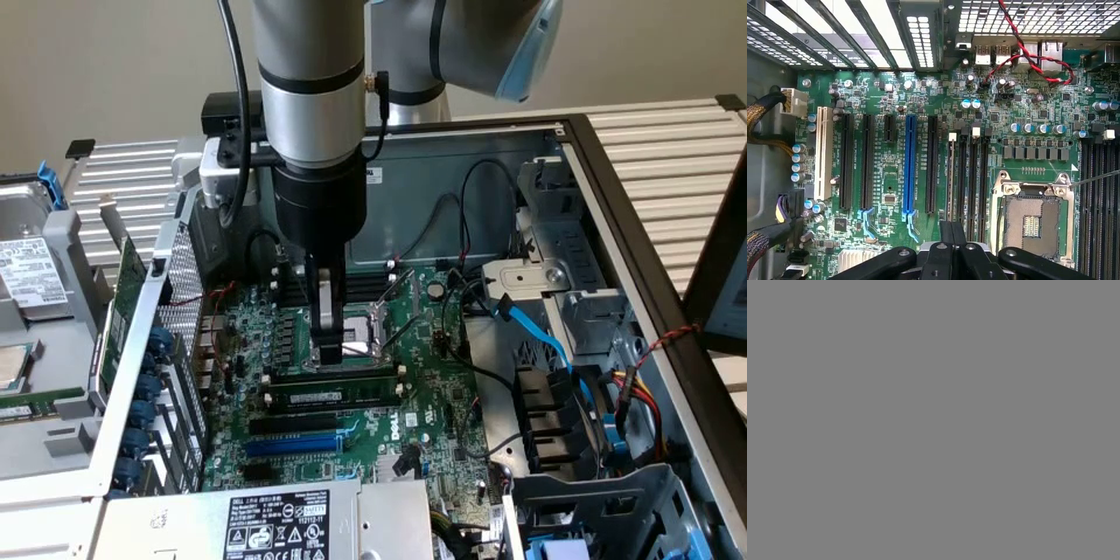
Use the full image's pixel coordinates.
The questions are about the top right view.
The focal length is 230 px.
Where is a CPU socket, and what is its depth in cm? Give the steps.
Position in the image: (1032, 218)
Edge pixels: (991, 216), (1073, 220)
Apparent size = sqrt((1073 - 991)**2 + (220 - 216)**2) = 82 px
True size ~ 7.8 cm
Distance = focal length * true size / apparent size = 230 * 7.8 / 82 = 21.9 cm
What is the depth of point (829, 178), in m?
0.218
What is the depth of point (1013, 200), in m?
0.214
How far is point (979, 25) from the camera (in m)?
0.170
